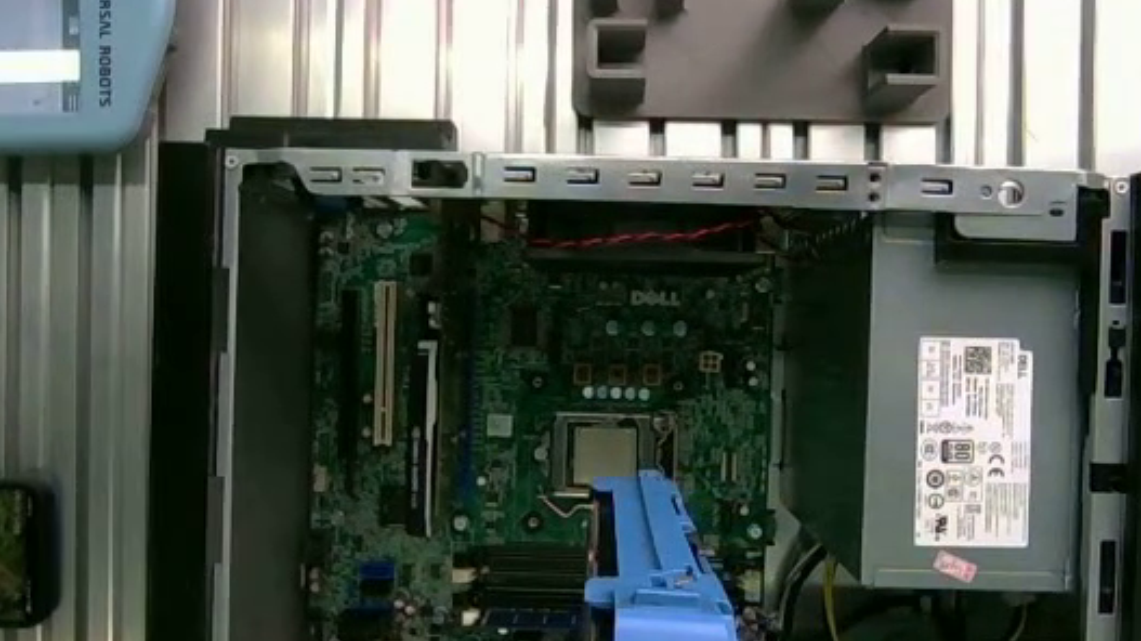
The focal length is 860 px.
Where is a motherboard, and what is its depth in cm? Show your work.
Position in the image: (499, 364)
Edge pixels: (314, 432), (770, 444)
Apparent size = sqrt((770 - 314)**2 + (444 - 432)**2) = 456 px
True size ~ 24.4 cm
Distance = focal length * true size / apparent size = 860 * 24.4 / 456 = 46.0 cm
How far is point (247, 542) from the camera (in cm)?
33.4
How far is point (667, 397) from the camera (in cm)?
45.5
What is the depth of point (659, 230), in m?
0.312
